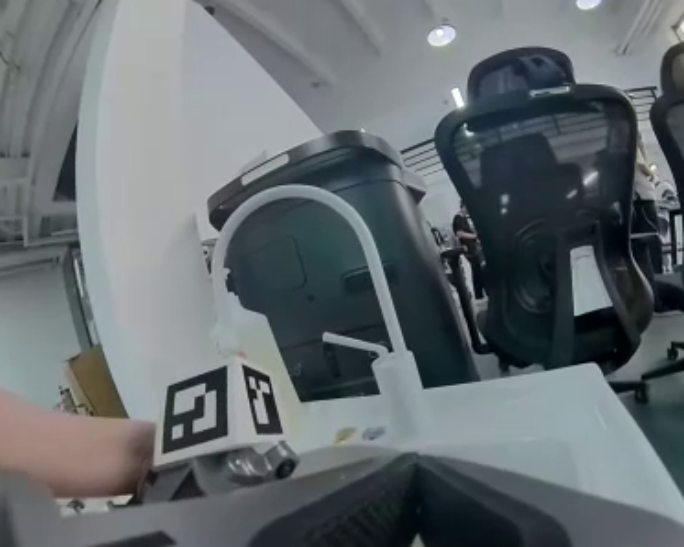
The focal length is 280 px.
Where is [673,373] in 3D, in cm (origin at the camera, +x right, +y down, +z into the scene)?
(122.6, 33.4, 51.1)

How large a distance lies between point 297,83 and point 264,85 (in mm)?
3337

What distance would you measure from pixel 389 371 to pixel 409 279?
12.47 inches

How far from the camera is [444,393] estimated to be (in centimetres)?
36.3

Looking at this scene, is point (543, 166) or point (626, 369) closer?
point (543, 166)

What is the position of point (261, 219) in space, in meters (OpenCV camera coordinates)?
(-0.199, -0.133, 0.713)

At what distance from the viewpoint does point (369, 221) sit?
2.026 feet

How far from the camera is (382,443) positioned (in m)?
0.33

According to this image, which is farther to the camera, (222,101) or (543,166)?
(222,101)

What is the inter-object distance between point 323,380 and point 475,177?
1.978 feet

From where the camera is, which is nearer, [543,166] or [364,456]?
[364,456]

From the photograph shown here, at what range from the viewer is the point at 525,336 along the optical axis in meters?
0.56

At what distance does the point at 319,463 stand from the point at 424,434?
0.16m

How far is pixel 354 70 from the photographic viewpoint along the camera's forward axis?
5054 mm

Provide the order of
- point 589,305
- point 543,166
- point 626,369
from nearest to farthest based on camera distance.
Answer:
point 589,305, point 543,166, point 626,369

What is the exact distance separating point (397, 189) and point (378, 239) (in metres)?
0.13

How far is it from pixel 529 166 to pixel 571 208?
0.15 meters

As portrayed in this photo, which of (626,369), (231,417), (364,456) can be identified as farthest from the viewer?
(626,369)

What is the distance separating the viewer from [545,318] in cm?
55.2

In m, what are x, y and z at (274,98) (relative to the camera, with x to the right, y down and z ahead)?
(-0.717, -1.673, 2.617)

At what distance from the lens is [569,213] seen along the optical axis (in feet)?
1.70

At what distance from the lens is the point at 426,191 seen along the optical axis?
2.317 ft

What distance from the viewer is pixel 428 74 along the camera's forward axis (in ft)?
15.57
